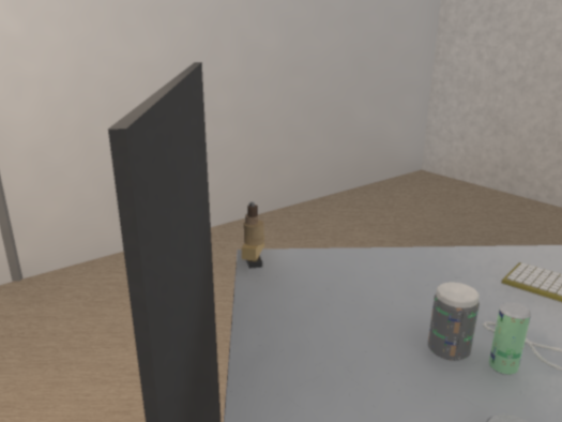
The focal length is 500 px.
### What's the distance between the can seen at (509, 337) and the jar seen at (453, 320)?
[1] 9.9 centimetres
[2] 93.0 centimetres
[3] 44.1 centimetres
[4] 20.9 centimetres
[1] 9.9 centimetres

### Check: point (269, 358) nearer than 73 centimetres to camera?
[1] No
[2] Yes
[1] No

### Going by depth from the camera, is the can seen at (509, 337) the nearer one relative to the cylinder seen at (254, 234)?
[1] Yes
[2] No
[1] Yes

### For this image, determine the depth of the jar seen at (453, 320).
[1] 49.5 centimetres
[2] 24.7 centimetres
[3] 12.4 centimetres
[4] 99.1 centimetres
[4] 99.1 centimetres

